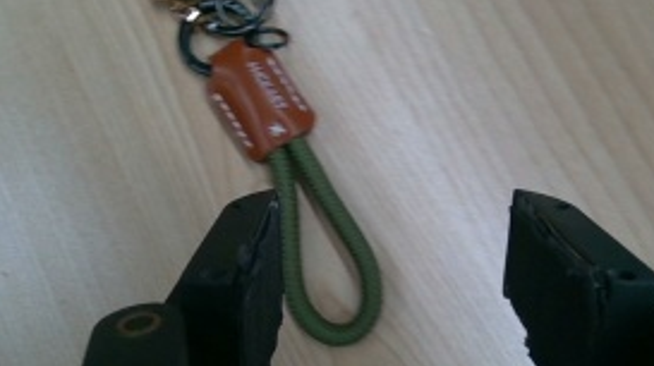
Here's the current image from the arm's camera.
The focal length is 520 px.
Would a ruler show the tan leather charm seen at (257,101) as wider than 1cm? Reply YES or NO.
YES
Let me know the length of the tan leather charm seen at (257,101). (in cm) No need to be exact.
4cm
I want to know how far the tan leather charm seen at (257,101) is from the camera. (in cm) No need to be exact.
17cm
